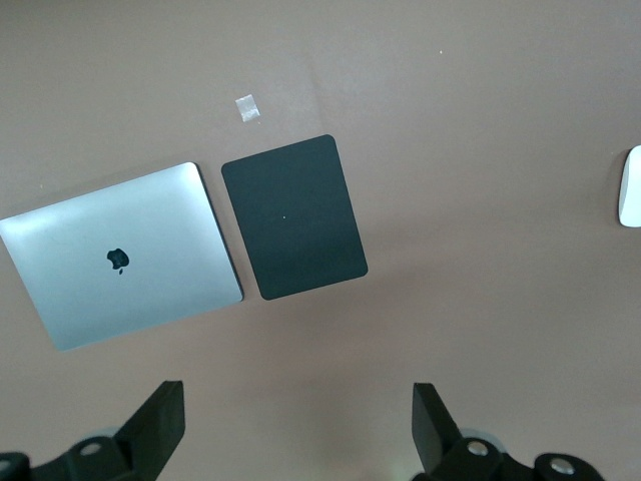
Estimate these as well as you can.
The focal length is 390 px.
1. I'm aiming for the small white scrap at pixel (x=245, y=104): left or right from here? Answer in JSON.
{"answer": "left"}
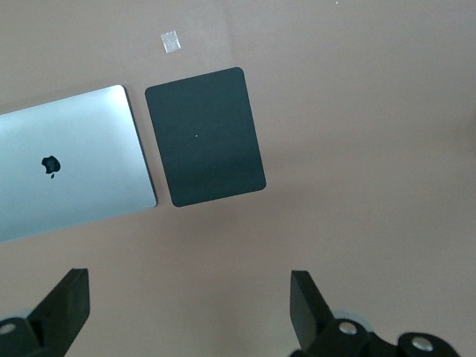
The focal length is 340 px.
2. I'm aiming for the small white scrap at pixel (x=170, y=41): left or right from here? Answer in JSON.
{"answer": "left"}
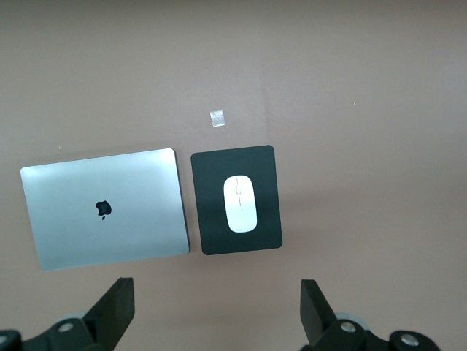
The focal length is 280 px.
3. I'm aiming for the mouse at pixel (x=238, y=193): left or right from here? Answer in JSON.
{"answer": "right"}
